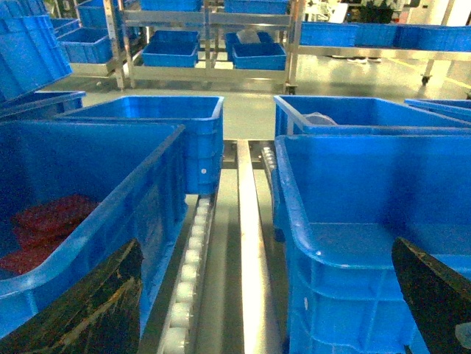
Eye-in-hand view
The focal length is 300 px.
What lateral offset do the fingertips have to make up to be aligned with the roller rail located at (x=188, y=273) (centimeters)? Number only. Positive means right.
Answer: -8.5
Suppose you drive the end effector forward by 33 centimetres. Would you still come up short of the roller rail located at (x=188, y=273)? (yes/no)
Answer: no
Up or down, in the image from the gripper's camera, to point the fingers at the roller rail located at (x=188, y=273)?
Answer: down
